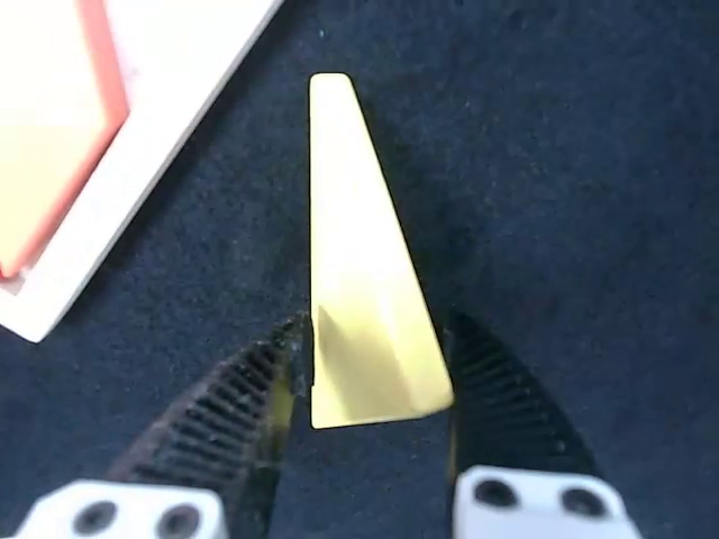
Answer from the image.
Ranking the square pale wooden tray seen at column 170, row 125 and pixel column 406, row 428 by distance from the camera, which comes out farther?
pixel column 406, row 428
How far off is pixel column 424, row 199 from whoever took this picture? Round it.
about 0.12 m
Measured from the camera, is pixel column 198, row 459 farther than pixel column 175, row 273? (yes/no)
no
